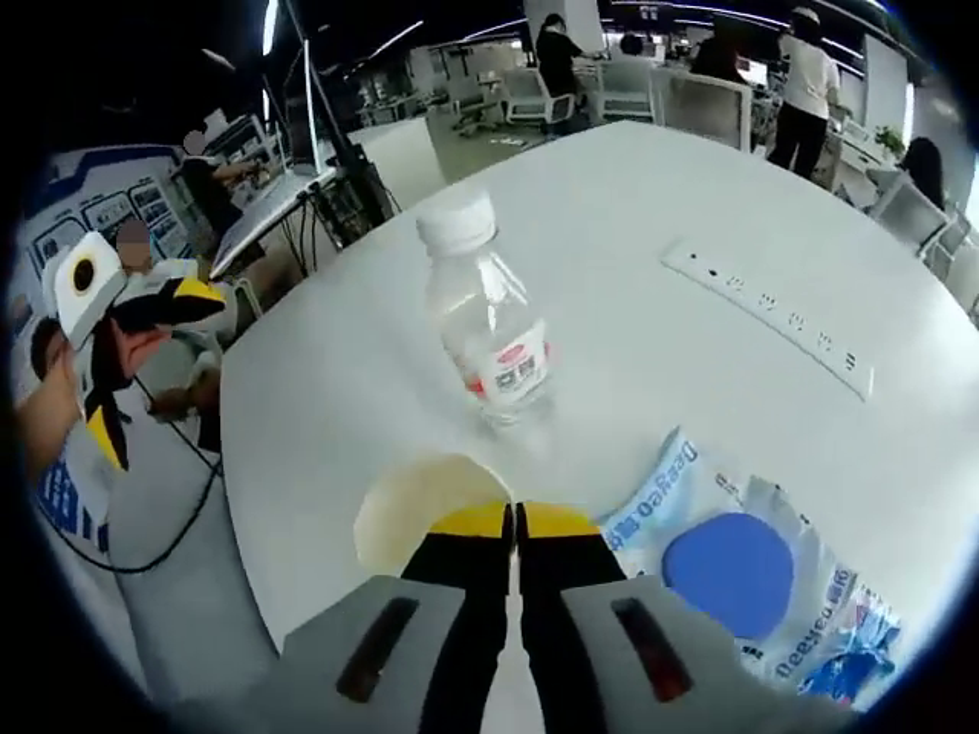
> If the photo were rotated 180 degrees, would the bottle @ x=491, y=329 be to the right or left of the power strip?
right
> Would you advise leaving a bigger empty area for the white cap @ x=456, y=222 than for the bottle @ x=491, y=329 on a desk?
no
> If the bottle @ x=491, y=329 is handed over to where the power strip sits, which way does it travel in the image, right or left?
right
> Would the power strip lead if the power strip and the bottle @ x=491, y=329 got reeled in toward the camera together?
no
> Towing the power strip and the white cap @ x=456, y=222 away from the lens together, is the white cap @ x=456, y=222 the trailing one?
yes
